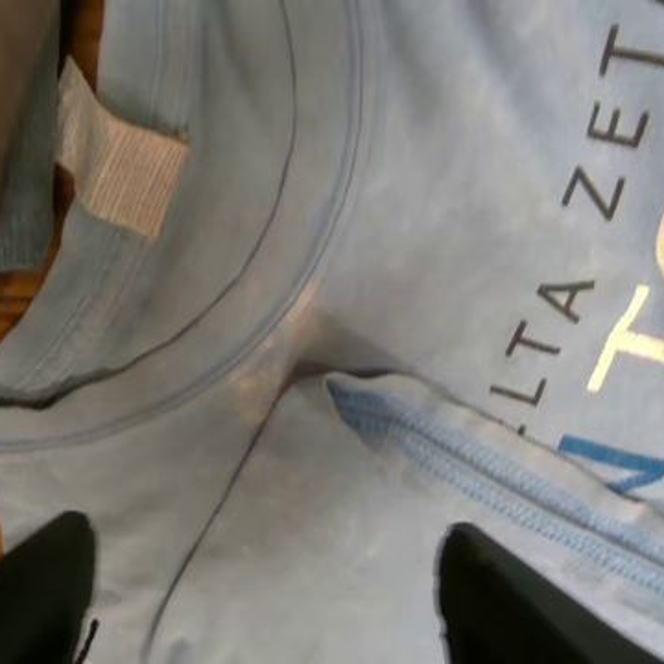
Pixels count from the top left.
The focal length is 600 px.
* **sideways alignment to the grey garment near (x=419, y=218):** 4cm to the right.
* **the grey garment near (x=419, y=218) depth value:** 16cm.
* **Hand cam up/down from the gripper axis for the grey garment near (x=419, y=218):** Up.
